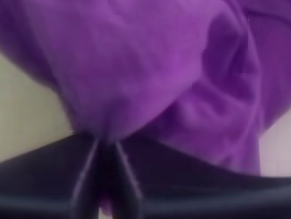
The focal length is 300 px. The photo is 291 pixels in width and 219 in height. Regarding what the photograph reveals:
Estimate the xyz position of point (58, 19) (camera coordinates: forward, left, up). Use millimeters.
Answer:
(106, 32, 33)

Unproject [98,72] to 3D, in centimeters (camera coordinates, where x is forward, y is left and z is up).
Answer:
(10.5, 1.6, 1.3)

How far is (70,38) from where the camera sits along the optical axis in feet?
0.346

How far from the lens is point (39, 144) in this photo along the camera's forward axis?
15.3 cm

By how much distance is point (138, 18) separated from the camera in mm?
108

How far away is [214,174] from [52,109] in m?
0.114

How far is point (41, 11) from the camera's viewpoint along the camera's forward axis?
0.106m

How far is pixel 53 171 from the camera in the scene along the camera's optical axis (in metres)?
0.060

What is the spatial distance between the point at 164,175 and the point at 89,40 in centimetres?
6.4

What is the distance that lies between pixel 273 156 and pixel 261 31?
0.077 m

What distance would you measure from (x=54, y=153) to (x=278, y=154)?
15.0 centimetres

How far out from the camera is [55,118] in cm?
15.5

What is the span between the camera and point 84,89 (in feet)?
0.343

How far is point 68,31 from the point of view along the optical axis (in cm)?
10.6

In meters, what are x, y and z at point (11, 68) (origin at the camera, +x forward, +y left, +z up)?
(0.150, 0.072, 0.021)

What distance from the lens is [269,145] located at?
0.577ft
